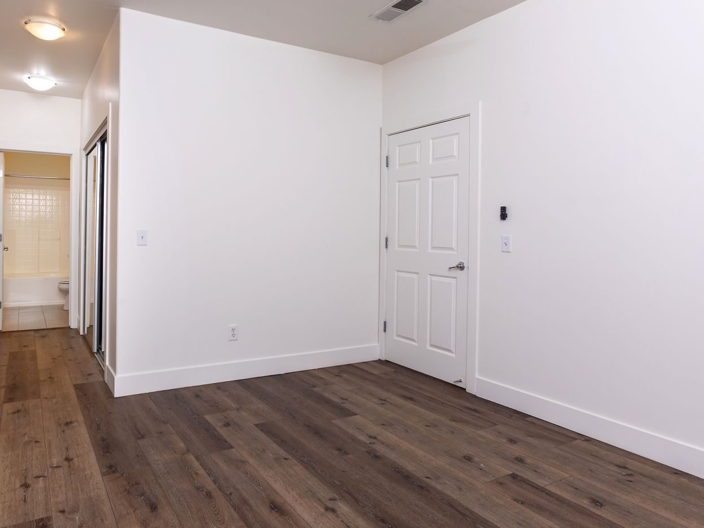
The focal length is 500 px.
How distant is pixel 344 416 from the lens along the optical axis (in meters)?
3.18

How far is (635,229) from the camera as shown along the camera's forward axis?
291cm

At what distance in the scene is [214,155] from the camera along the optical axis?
142 inches

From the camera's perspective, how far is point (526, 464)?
2.69 meters

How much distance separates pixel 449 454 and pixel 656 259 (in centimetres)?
148

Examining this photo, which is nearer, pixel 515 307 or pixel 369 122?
pixel 515 307

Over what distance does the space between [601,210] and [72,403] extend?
11.3 ft

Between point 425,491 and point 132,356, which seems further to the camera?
point 132,356

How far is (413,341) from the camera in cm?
427

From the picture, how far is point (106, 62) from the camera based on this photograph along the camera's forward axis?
144 inches

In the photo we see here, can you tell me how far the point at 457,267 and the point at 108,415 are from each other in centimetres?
260

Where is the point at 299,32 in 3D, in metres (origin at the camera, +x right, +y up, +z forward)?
(-0.40, 1.77, 3.68)

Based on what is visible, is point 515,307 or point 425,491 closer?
point 425,491

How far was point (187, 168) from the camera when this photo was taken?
3494 mm

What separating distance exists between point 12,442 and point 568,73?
381 centimetres

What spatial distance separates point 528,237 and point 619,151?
2.36ft

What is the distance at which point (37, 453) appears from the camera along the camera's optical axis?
7.92 feet

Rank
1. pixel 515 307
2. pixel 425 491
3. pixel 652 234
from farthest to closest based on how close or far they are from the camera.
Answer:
1. pixel 515 307
2. pixel 652 234
3. pixel 425 491

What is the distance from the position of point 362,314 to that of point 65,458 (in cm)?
265

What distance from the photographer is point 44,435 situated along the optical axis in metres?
2.63

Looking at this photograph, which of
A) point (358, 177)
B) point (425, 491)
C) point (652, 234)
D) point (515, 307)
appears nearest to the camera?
point (425, 491)

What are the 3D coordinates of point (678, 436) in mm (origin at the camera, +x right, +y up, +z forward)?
(1584, -839, 2796)

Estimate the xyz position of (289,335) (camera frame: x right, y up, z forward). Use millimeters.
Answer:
(-523, -576, 4064)
